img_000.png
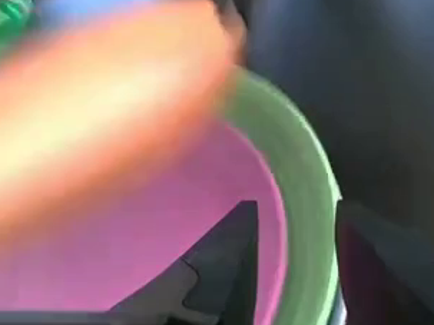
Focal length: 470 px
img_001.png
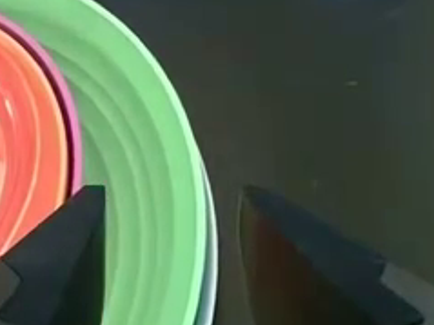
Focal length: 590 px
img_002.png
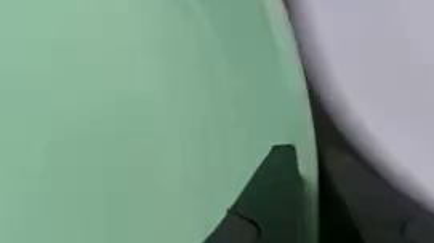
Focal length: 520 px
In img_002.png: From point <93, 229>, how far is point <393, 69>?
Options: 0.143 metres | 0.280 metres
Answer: 0.143 metres
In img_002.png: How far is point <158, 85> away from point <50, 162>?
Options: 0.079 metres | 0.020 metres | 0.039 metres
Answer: 0.039 metres
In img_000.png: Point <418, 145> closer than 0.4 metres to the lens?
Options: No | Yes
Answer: Yes
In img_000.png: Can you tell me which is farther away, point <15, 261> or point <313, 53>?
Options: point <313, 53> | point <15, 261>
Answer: point <313, 53>
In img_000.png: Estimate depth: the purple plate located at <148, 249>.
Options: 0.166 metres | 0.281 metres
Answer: 0.281 metres
